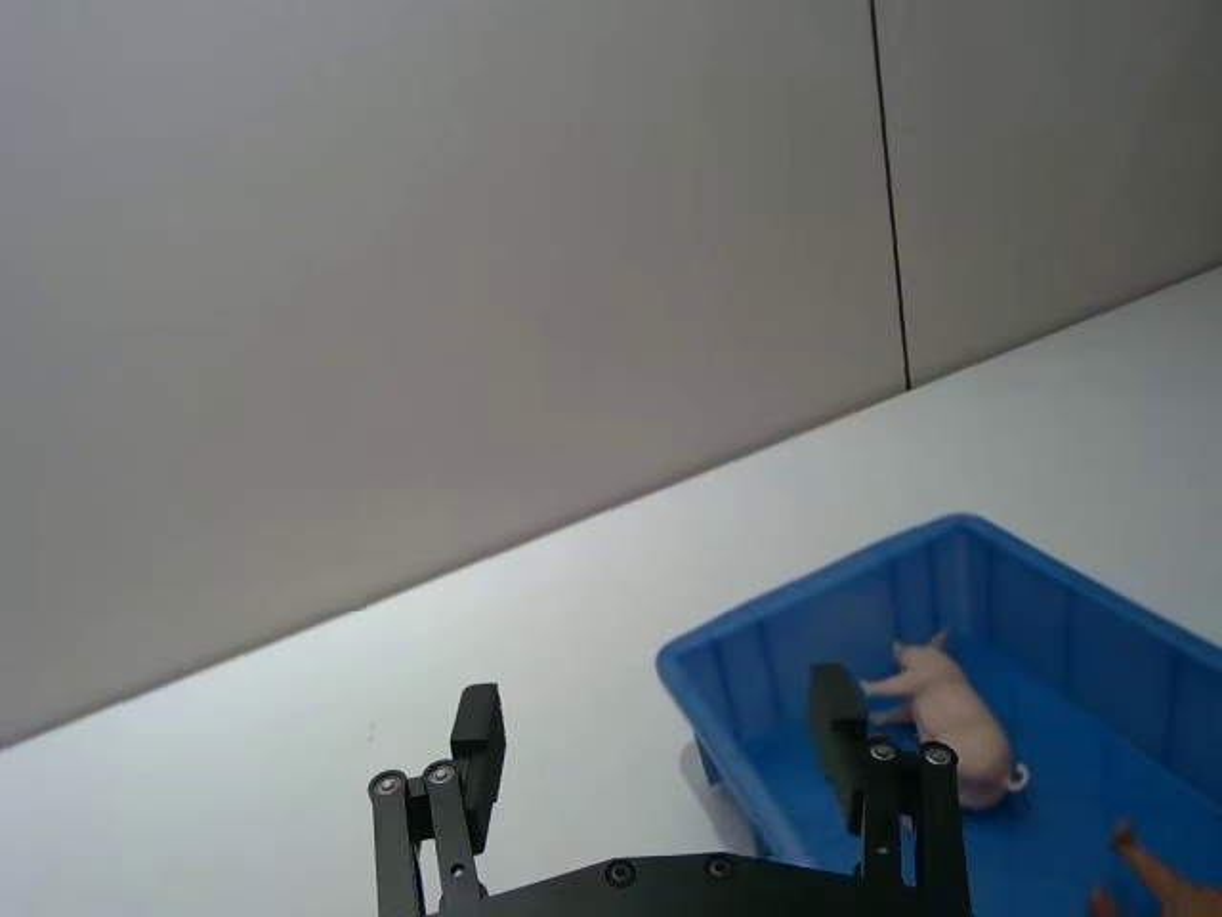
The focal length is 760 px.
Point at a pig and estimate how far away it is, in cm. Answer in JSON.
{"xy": [948, 715], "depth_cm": 31.3}
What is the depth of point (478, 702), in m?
0.173
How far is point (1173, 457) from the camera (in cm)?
49.3
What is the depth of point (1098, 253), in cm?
70.3
